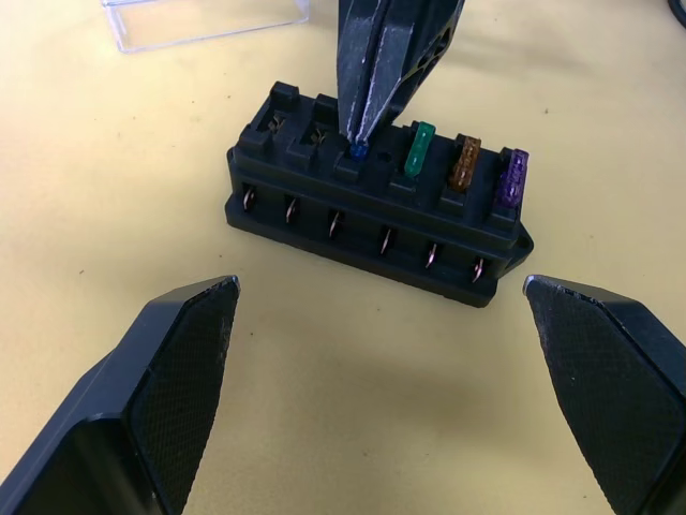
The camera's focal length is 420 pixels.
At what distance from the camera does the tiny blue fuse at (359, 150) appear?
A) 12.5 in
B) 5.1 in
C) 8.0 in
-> B
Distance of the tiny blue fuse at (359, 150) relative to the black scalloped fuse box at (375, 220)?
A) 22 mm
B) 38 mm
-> A
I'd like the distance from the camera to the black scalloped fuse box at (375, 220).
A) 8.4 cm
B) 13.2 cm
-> B
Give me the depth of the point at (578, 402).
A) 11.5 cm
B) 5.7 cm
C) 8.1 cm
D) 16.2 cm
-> C
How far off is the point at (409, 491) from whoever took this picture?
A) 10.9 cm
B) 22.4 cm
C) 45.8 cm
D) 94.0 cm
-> A
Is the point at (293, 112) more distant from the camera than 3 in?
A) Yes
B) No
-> A
